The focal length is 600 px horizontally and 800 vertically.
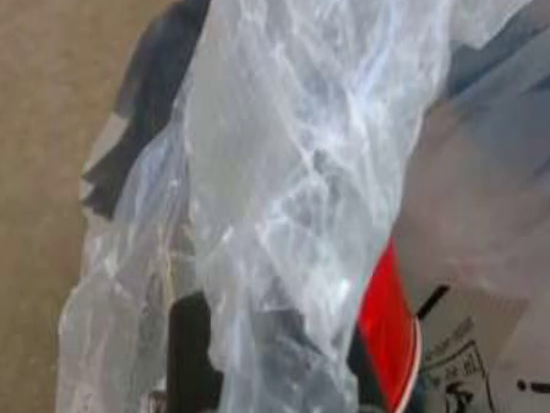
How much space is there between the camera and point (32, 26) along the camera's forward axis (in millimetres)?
433

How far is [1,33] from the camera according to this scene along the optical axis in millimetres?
422

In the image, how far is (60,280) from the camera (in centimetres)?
39.4

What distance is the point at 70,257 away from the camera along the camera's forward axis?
401 mm

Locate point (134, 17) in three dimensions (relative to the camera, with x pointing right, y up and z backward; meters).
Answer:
(-0.111, 0.110, -0.471)

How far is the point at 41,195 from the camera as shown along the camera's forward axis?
15.87 inches

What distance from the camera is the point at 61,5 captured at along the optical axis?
448 mm

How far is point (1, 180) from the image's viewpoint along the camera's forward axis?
394 millimetres

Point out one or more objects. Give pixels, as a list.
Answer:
- bunched bag (308, 150)

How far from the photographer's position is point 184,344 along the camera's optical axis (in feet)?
0.399
